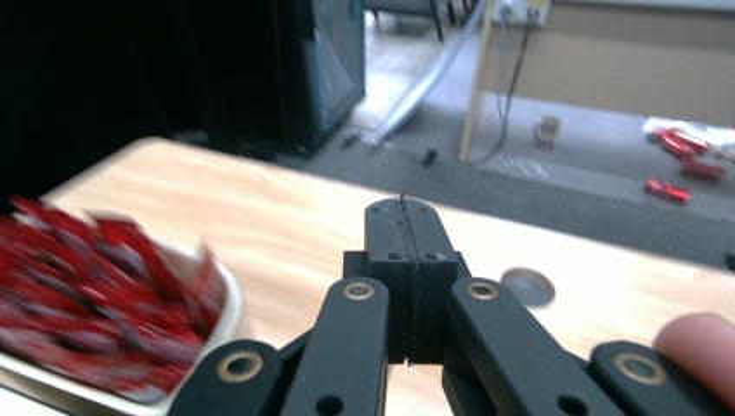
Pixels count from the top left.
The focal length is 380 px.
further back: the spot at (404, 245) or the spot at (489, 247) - The spot at (489, 247)
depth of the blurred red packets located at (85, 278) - 17 cm
